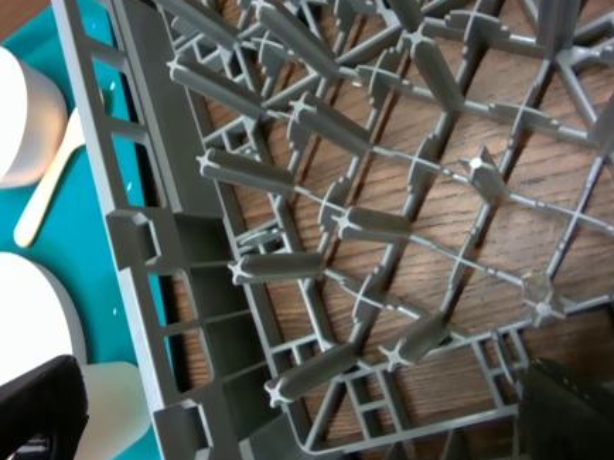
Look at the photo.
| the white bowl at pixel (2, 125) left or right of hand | Left. |
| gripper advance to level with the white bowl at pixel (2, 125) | 28.1 centimeters. |
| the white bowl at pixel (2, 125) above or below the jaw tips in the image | Above. |
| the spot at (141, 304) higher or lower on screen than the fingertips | Higher. |
